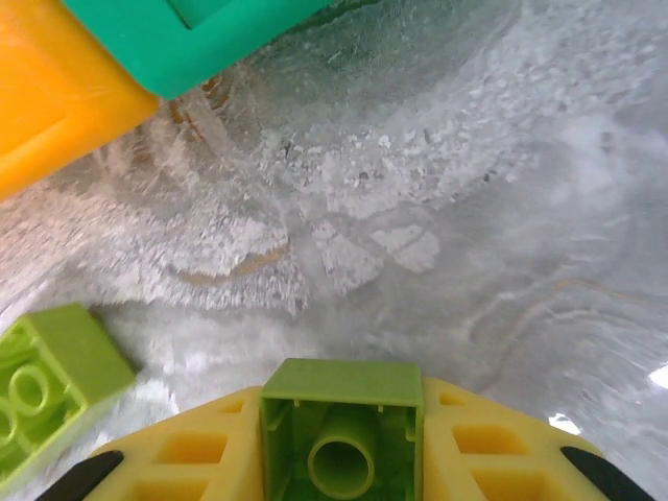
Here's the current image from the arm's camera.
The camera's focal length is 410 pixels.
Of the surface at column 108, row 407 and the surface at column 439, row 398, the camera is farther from the surface at column 108, row 407.
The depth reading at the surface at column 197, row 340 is five inches.
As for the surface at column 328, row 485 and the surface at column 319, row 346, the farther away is the surface at column 319, row 346.
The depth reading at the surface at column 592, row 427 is four inches.
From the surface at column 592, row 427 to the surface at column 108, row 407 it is five inches.
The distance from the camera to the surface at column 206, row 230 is five inches.
